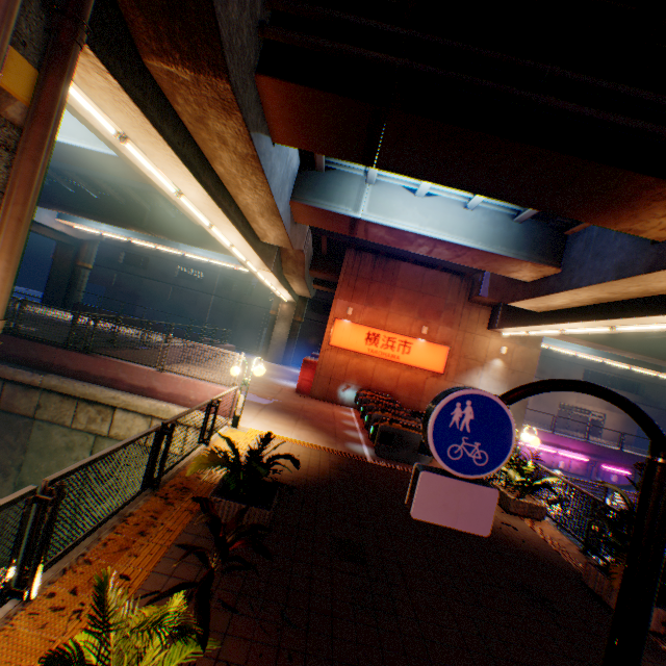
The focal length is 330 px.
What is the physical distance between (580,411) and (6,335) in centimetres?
5607

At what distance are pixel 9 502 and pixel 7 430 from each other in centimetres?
1074

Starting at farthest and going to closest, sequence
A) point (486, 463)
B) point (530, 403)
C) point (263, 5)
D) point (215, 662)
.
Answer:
point (530, 403)
point (263, 5)
point (215, 662)
point (486, 463)

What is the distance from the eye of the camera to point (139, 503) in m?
5.38

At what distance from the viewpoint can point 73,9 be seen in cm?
283

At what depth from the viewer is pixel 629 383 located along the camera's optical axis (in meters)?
45.1

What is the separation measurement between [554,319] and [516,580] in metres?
10.6

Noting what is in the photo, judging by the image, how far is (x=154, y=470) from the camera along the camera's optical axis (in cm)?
601

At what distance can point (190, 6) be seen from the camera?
4.34 meters

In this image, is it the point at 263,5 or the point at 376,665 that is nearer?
the point at 376,665

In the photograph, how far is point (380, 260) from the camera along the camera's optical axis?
19.2m

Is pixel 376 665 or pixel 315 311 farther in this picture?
pixel 315 311

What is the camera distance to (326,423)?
45.3ft

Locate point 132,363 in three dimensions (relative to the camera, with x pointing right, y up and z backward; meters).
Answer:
(-6.77, -1.04, -11.26)

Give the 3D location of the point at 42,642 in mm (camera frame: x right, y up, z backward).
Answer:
(-2624, -2793, -3004)

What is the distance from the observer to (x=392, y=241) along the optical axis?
42.4ft

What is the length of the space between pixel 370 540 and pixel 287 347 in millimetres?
27226

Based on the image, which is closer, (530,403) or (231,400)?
(231,400)

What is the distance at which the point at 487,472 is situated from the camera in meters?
2.07

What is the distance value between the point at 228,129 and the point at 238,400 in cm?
719

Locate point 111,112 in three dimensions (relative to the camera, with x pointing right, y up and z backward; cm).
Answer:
(-383, 381, -577)

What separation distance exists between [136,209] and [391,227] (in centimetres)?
1950

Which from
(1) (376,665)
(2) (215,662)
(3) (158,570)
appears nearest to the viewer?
(2) (215,662)
